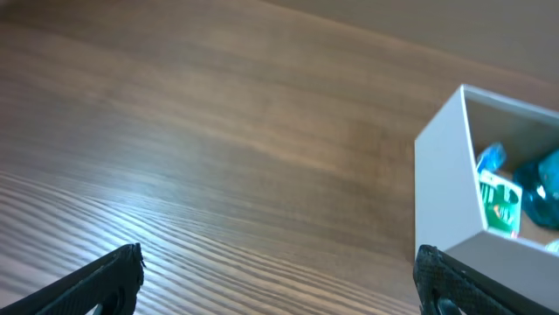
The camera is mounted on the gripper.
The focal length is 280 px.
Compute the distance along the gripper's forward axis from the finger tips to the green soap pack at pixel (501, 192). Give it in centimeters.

Approximately 21.1 cm

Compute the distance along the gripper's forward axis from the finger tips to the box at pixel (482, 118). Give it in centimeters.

Approximately 25.8 cm

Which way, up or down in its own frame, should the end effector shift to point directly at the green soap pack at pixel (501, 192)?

Down

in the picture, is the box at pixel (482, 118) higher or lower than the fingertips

Higher

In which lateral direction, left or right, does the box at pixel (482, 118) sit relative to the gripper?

Right

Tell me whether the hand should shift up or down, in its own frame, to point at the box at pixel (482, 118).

Down

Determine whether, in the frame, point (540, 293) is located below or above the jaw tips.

Below

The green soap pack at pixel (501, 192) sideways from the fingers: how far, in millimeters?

Right: 263 mm

